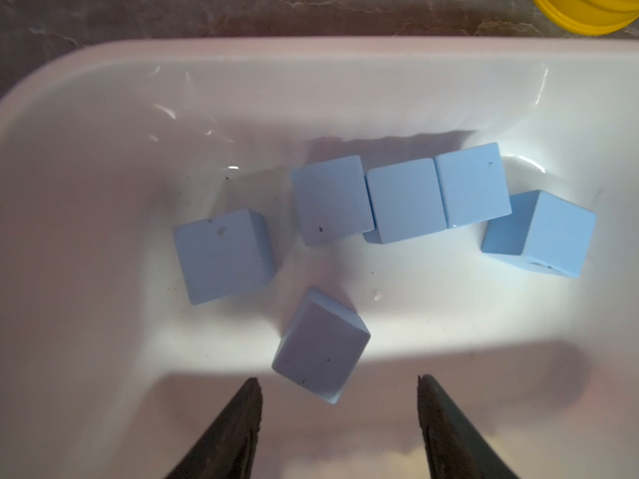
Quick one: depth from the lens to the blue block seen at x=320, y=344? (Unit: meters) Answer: 0.109 m
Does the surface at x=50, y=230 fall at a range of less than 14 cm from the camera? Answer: yep
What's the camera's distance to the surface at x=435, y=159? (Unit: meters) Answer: 0.110 m
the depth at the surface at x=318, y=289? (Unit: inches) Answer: 5.4 in
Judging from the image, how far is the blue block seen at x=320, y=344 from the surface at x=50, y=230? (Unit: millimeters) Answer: 96 mm
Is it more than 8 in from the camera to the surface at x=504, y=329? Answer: nope
